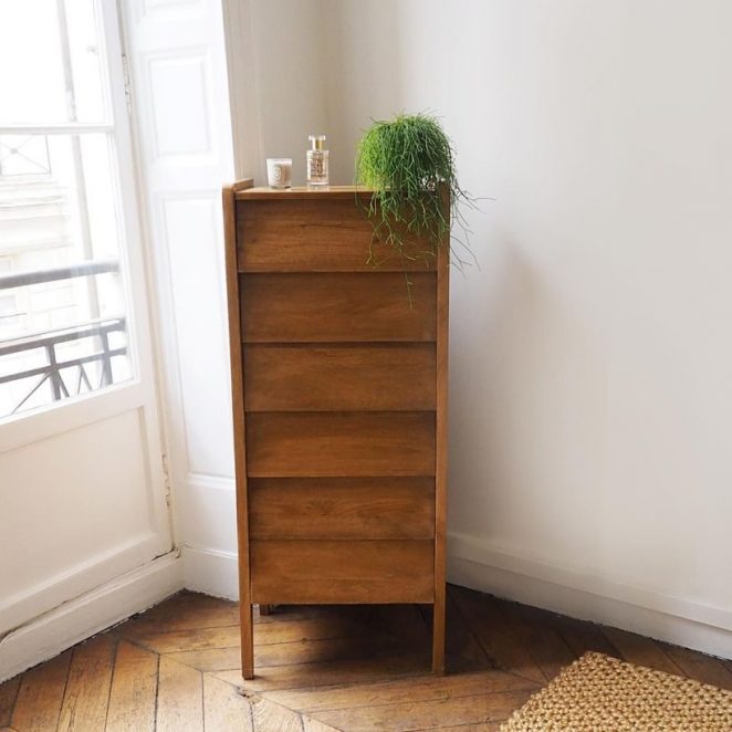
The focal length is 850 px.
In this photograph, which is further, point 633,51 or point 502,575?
point 502,575

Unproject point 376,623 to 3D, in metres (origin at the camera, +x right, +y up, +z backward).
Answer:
(0.03, -0.72, -2.38)

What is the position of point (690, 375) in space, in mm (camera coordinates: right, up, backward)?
(786, -23, -2061)

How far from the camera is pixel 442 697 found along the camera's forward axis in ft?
6.73

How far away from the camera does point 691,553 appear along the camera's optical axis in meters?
2.16

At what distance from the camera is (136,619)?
245cm

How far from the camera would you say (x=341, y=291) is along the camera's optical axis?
6.41 ft

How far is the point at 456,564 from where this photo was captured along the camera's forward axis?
2.58 m

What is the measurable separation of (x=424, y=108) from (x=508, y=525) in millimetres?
1200

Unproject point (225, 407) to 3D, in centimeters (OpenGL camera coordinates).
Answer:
(-40, -12, -244)

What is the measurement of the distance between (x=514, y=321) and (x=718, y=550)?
30.4 inches

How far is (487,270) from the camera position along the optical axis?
7.63 ft

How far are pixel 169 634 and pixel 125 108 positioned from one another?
1451 mm

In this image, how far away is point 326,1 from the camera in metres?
2.44

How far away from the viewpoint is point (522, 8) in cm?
210

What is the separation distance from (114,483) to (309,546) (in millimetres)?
677

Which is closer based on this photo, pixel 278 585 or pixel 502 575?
pixel 278 585

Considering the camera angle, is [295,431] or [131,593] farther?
[131,593]

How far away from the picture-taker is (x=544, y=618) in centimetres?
238

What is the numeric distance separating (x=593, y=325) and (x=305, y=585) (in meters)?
0.98

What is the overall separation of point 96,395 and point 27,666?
722 mm
